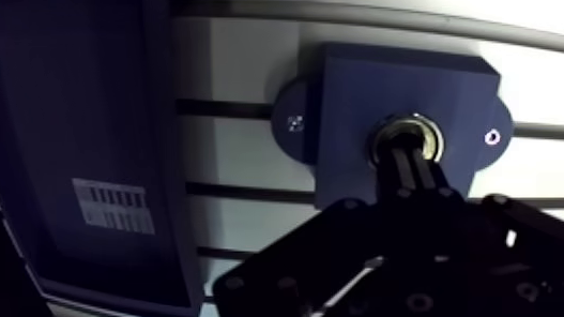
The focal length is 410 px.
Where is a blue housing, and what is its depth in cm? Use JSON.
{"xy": [352, 102], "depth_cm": 17.1}
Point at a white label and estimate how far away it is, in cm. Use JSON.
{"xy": [115, 208], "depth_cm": 21.6}
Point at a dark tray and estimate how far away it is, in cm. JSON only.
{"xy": [86, 112], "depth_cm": 18.7}
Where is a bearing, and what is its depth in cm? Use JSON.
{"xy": [416, 124], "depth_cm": 17.2}
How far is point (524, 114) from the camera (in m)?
0.199
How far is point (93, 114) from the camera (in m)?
0.188
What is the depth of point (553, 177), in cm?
21.9
